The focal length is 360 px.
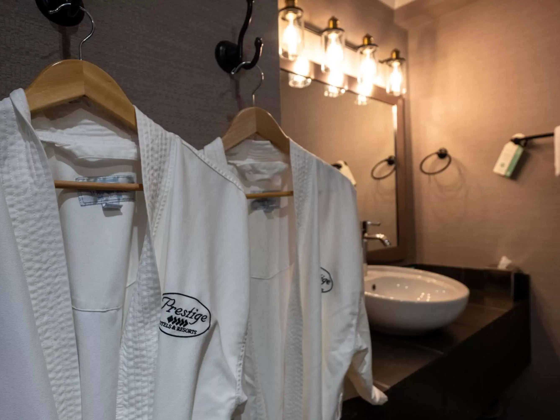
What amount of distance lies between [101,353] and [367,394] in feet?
1.94

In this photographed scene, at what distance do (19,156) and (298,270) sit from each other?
504mm

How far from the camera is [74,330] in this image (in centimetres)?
52

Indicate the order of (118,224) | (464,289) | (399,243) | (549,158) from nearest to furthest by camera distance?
1. (118,224)
2. (464,289)
3. (549,158)
4. (399,243)

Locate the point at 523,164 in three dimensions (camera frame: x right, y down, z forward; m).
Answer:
(1.17, -0.22, 1.73)

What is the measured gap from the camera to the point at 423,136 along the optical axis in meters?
2.06

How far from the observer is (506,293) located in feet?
5.57

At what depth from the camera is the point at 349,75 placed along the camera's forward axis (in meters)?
1.75

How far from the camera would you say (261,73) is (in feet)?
3.11

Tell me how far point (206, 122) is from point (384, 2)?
156 centimetres

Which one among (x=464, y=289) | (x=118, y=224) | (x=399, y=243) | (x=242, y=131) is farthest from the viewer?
(x=399, y=243)

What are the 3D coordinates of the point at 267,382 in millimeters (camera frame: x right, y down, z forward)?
(-26, 370, 782)

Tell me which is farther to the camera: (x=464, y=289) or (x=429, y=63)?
(x=429, y=63)

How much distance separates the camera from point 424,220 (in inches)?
81.8

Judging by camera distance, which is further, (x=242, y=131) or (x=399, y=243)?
(x=399, y=243)

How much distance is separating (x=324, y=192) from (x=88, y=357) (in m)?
0.55

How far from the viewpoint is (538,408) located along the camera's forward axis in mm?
1729

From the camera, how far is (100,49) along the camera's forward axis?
0.69 metres

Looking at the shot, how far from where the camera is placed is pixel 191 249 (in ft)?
1.95

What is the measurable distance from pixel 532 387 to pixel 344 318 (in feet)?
5.07

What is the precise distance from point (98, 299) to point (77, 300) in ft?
0.10

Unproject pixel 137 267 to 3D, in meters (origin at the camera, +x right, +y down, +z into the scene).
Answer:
(-0.24, 0.10, 0.62)

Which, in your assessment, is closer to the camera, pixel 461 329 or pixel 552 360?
pixel 461 329
